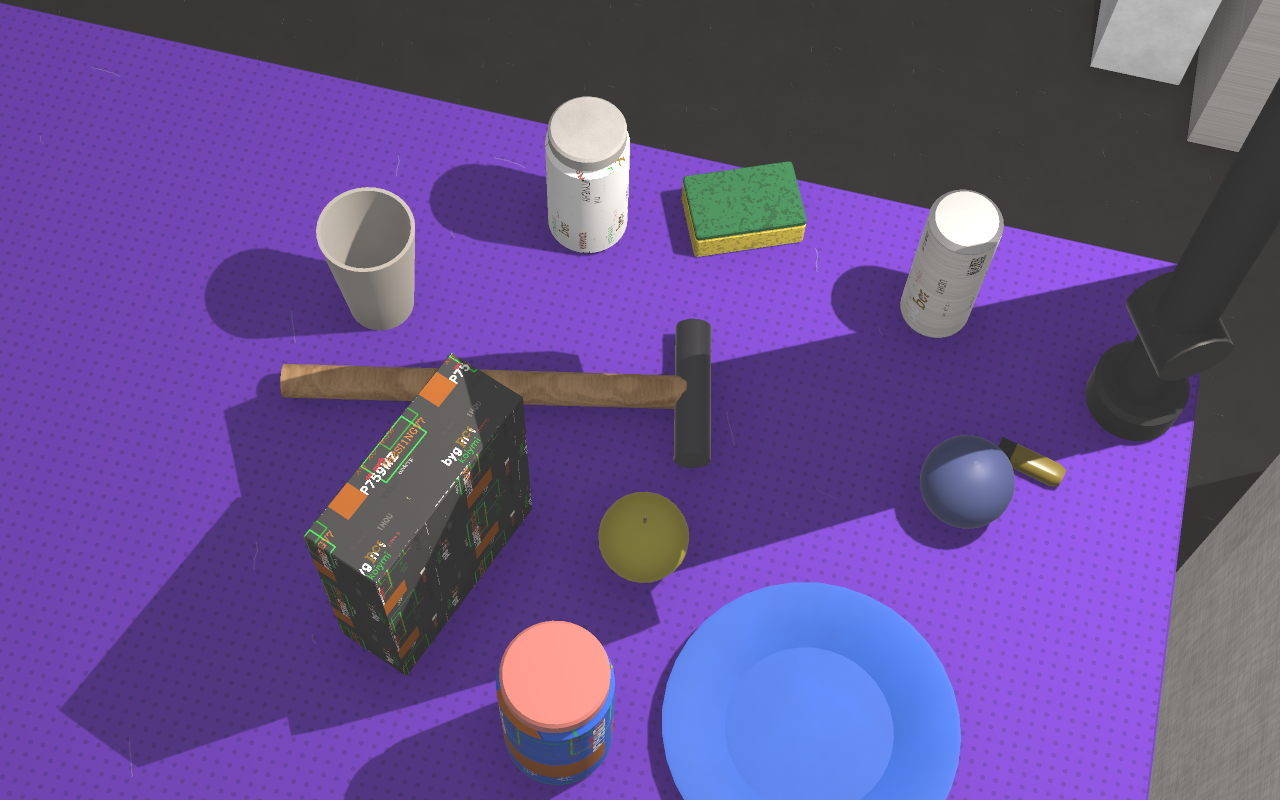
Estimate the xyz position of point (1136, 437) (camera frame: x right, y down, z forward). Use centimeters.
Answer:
(36.7, 2.8, 130.6)

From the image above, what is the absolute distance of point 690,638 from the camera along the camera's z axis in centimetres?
122.4

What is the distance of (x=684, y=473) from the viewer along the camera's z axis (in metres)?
1.30

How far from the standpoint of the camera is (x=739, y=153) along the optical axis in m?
2.49

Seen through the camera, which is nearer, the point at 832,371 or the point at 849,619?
the point at 849,619

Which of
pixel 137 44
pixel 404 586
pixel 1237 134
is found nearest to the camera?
pixel 404 586

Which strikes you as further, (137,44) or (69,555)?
(137,44)

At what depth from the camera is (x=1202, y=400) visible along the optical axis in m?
2.34

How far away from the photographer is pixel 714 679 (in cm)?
121.9

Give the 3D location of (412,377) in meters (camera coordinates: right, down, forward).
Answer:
(-0.167, -0.016, 1.296)

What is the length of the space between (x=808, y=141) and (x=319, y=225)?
53.36 inches

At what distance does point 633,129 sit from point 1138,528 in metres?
1.36

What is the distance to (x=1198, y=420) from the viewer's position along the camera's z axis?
233.0cm

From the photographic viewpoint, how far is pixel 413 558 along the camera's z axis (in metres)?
1.09

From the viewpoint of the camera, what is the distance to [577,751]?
1119 mm

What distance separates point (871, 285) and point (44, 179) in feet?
2.14

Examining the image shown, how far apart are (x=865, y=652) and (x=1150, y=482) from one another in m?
0.26
